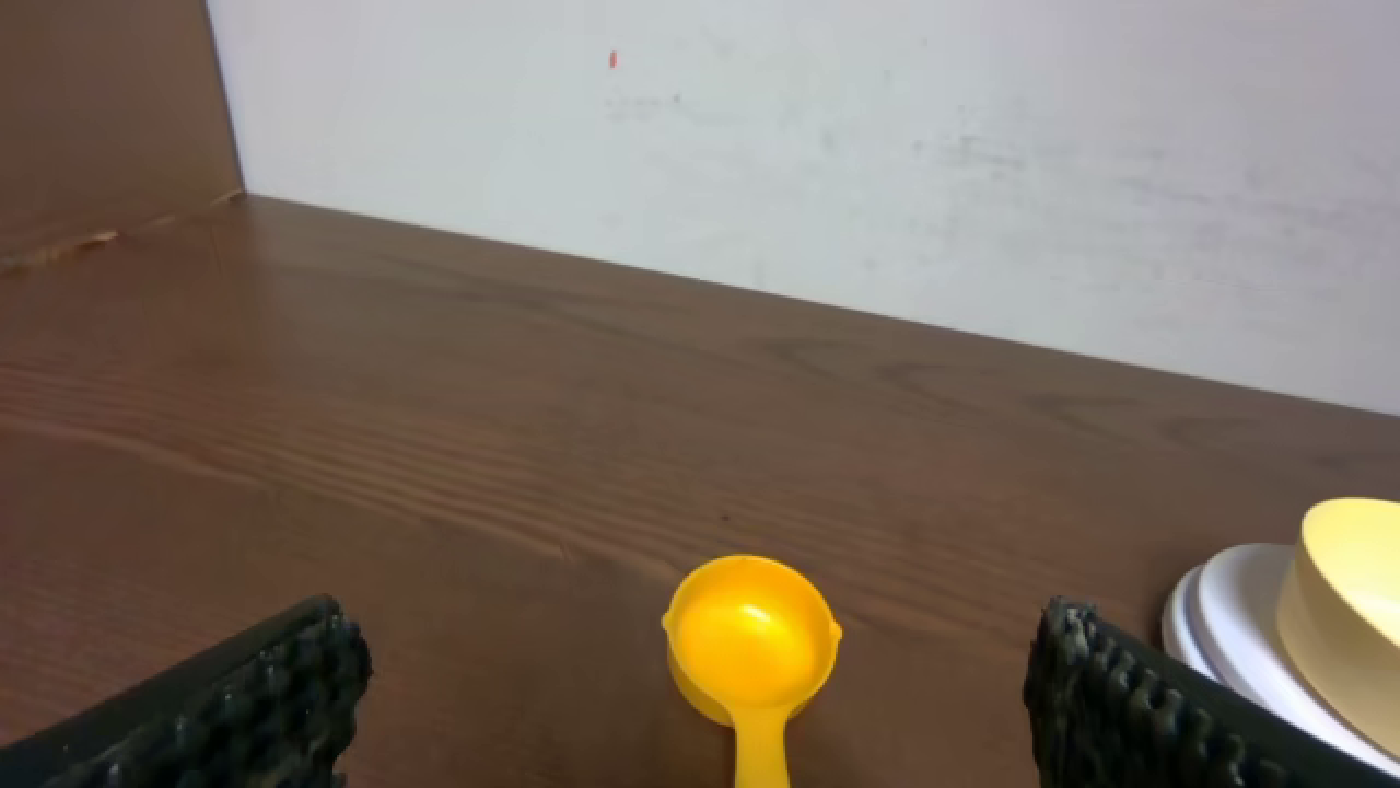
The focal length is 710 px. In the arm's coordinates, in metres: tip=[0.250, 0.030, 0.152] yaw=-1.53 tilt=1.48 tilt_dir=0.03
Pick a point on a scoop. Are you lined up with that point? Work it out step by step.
Scoop: pixel (751, 627)
Spot straight below the gripper: below the image
Gap right in the image ≈ 0.040 m
Gap up in the image ≈ 0.141 m
Image right, in the arm's axes = (cos(yaw), sin(yaw)) = (cos(-1.53), sin(-1.53)) = (0.041, -0.999)
Image up, in the arm's axes = (-sin(yaw), cos(yaw)) = (0.999, 0.041)
Move = gap right × image right + gap up × image up = 0.040 × (0.041, -0.999) + 0.141 × (0.999, 0.041) = (0.142, -0.034) m
Goal = tip + move = (0.250, 0.030) + (0.142, -0.034) = (0.392, -0.004) m
Length of the move = √(0.142² + (-0.034)²) = 0.146 m
Lined up (within 0.02 m)? 0.146 ≥ 0.02, so no
